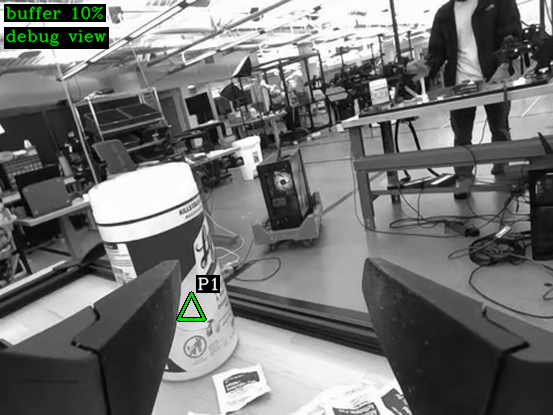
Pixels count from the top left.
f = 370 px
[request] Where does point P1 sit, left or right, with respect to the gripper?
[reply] I'm going with left.
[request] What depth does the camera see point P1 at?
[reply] That's 373 millimetres.
